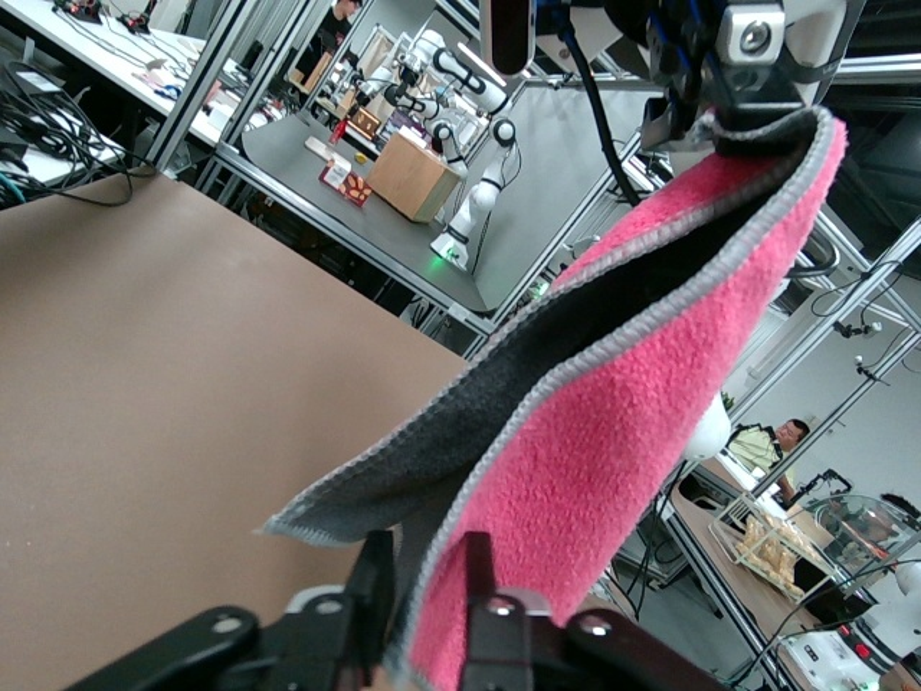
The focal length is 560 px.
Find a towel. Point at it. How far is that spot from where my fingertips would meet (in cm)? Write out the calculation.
Where the fingertips would meet: pixel (429, 562), depth ≈ 16.4 cm
Towel: pixel (544, 449), depth ≈ 15.2 cm
Ahead = object depth - fingertip depth = 15.2 - 16.4 = -1.2 cm
Right of the fingertips ≈ 3.2 cm
Down from the fingertips ≈ -3.5 cm
Distance = √(ahead² + right² + down²) = √((-1.2)² + 3.2² + (-3.5)²) = 4.9 cm
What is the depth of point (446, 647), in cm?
14.7
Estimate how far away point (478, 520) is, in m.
0.155
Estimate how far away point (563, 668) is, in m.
0.106
